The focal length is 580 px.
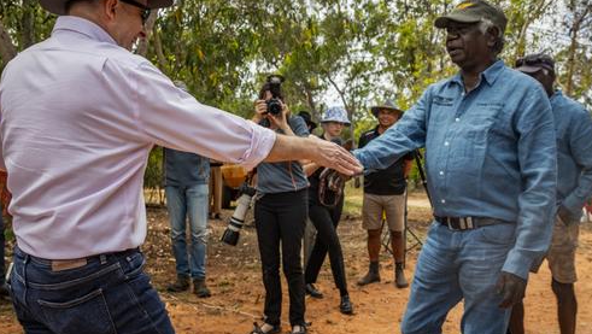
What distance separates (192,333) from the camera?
5107 mm

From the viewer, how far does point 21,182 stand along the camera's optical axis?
6.27ft

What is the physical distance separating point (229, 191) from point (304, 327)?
7469mm

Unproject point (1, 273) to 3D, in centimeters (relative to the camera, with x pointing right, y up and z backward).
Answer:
(-289, -104, -576)

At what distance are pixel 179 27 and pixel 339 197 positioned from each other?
398 centimetres

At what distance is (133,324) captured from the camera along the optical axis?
1960 millimetres

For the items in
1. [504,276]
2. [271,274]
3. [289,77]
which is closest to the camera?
[504,276]

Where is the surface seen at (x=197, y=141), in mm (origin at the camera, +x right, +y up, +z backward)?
(-332, 85, -1965)

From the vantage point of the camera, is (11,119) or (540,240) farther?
(540,240)

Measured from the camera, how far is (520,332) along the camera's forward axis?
4208 mm

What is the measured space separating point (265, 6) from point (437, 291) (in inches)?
266

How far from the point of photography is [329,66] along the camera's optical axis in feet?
93.7

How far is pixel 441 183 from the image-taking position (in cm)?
290

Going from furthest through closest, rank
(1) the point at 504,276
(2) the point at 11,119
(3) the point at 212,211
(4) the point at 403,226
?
(3) the point at 212,211 → (4) the point at 403,226 → (1) the point at 504,276 → (2) the point at 11,119

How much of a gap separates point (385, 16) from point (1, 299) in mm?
12797

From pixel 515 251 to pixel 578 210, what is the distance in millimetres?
1591

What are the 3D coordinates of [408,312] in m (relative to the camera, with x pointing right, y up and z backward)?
(0.58, -0.75, -3.02)

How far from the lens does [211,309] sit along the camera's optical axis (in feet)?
19.2

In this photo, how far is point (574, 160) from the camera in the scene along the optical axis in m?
3.98

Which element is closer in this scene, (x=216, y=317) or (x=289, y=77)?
(x=216, y=317)

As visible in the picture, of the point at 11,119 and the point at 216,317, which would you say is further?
the point at 216,317

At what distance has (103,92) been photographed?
1.84m

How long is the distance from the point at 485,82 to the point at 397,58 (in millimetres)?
14109
